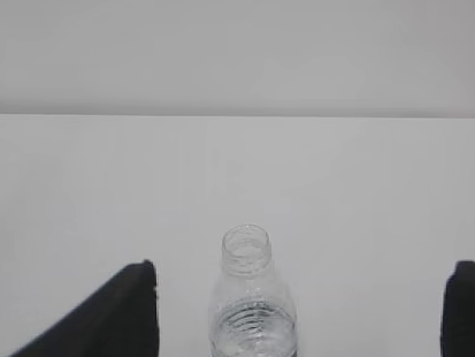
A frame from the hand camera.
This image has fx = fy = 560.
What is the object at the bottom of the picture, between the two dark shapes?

It is a clear, open bottle.

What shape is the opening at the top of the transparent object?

The opening is round.

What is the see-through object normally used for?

It is normally used for holding drinks such as water.

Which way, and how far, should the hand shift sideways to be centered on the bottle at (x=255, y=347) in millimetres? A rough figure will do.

Left: 24 mm

